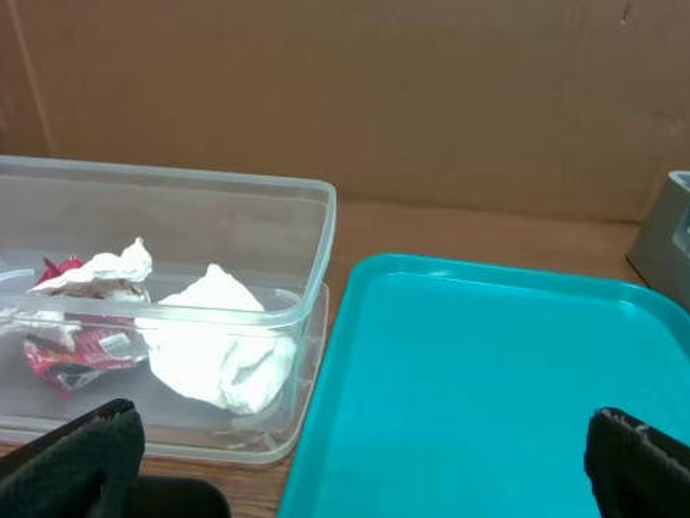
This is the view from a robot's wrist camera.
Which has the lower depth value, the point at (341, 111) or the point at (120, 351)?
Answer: the point at (120, 351)
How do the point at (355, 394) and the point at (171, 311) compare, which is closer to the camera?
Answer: the point at (171, 311)
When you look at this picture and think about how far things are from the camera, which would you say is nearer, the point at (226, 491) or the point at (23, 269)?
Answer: the point at (226, 491)
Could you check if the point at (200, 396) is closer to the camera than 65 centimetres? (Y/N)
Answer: Y
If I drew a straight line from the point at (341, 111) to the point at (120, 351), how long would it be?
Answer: ~38.0 centimetres
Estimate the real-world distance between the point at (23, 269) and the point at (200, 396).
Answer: ~26.4 centimetres
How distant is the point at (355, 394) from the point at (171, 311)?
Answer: ~14.2 centimetres
